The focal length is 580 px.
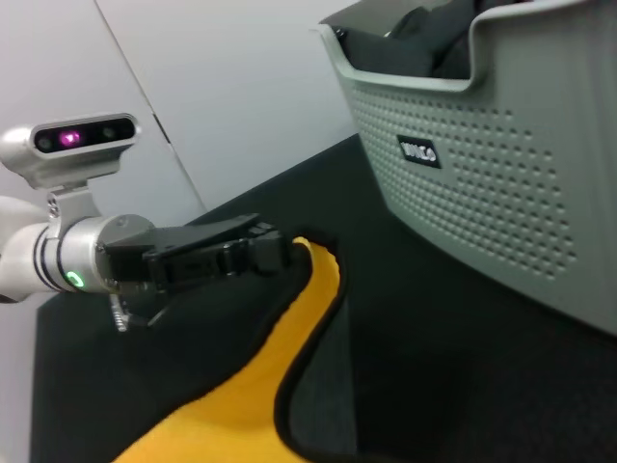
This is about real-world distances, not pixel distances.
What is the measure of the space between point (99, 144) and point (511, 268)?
0.29 metres

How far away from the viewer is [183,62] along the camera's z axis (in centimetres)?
75.2

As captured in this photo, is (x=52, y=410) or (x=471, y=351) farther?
(x=52, y=410)

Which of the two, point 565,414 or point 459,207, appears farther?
point 459,207

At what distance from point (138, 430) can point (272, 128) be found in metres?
0.49

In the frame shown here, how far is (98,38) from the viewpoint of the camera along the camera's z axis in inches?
27.86

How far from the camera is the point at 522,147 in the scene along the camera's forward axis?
310 mm

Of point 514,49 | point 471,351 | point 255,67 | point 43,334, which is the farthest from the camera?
point 255,67

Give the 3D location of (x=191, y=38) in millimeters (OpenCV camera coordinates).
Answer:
(-157, -248, 747)

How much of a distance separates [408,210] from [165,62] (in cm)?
40.9

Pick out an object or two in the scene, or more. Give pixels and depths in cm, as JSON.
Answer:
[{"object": "box", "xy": [482, 164], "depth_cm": 34.9}]

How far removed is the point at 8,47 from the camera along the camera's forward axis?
2.215 ft

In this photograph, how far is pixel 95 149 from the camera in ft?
1.33

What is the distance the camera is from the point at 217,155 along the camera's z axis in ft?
2.63

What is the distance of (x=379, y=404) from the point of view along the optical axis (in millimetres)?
356

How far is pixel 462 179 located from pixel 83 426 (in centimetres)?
35.4

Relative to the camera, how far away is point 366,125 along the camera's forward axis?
0.51 m

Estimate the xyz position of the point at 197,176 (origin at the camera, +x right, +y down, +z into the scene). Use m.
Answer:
(-0.161, -0.078, 0.798)
